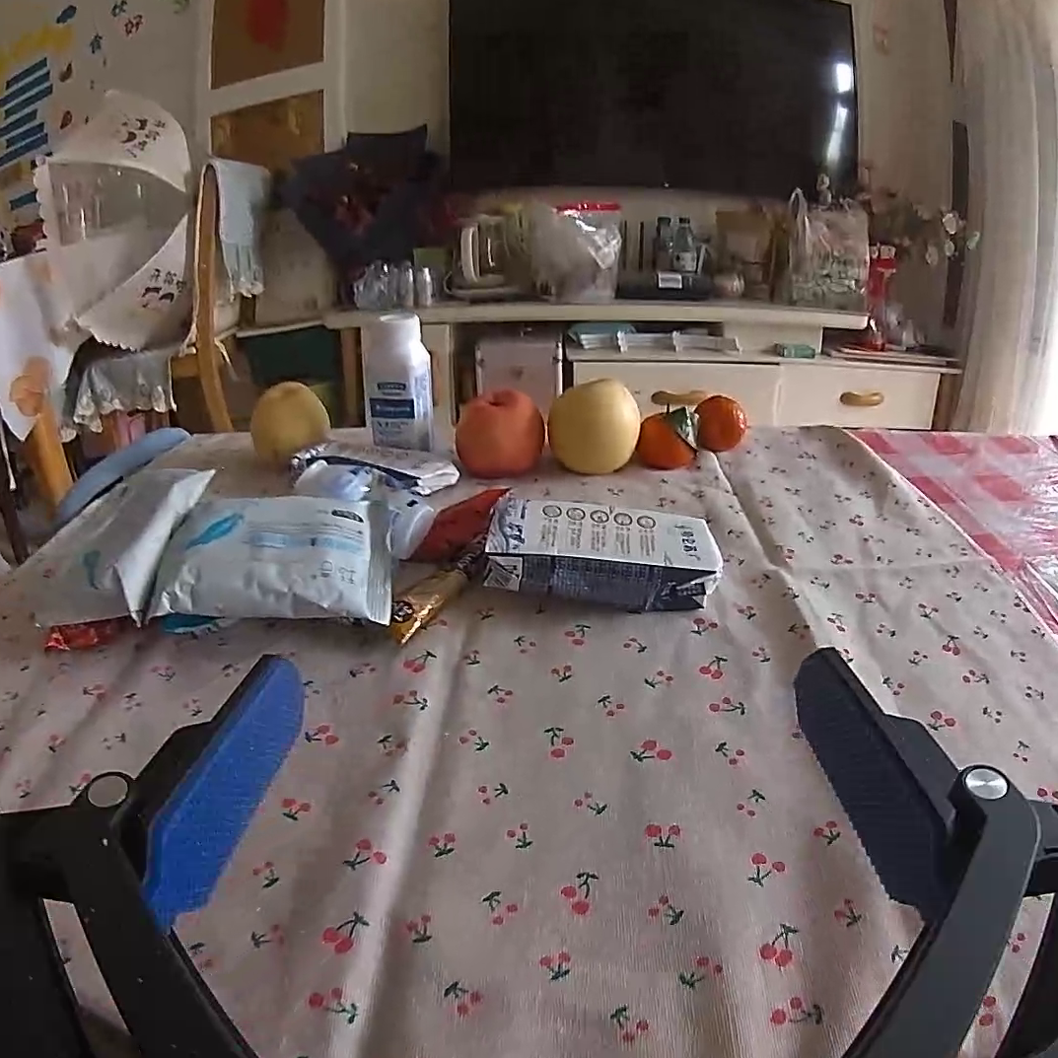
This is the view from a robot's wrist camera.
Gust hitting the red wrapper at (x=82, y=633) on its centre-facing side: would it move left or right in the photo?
Left.
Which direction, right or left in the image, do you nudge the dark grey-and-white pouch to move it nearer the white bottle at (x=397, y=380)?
Left.
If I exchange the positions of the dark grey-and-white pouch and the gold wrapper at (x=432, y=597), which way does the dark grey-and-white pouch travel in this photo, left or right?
Left.
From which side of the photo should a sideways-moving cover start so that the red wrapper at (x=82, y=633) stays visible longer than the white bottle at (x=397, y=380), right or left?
Right.
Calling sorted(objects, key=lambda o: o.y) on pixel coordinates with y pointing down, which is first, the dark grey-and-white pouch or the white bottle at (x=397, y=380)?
The white bottle.
